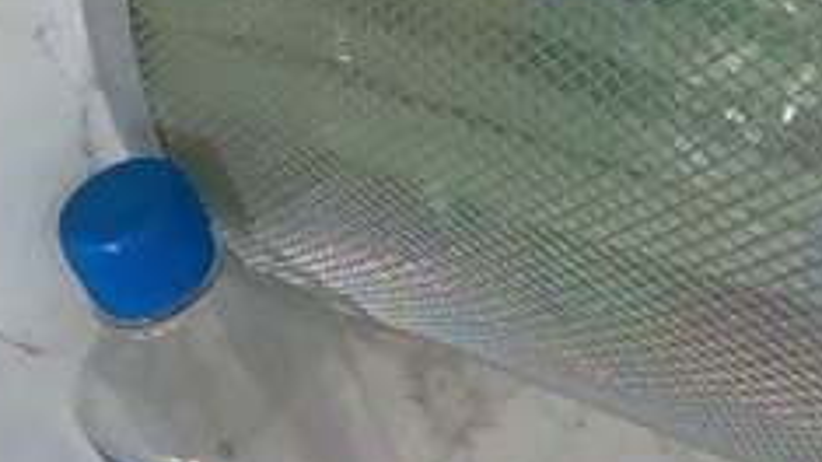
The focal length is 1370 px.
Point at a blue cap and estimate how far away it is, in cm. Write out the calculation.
Location: (134, 222)
Edges: (103, 169), (173, 310)
Apparent span = √((173 - 103)² + (310 - 169)²) = 157 px
Actual span ≈ 3.4 cm
Depth = focal length × actual span / apparent span = 1370 × 3.4 / 157 = 29.7 cm
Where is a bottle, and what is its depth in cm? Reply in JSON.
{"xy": [218, 397], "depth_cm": 28.9}
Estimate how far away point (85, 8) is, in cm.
30.9
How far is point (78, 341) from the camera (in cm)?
32.0
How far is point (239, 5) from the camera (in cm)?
27.5
